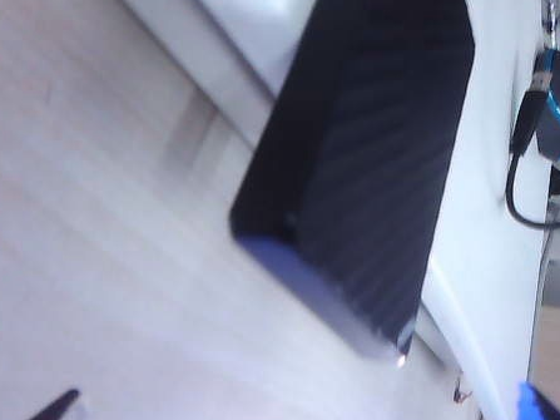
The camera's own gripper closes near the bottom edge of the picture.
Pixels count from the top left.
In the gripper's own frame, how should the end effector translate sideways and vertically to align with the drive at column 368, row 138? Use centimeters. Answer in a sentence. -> In the gripper's own frame, pointing the fingers straight at the drive at column 368, row 138 calls for a shift of 1.2 cm right and 2.6 cm up.
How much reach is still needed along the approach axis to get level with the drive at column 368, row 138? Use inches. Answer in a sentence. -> The along-axis distance from the fingertips to the drive at column 368, row 138 works out to 1.8 in.
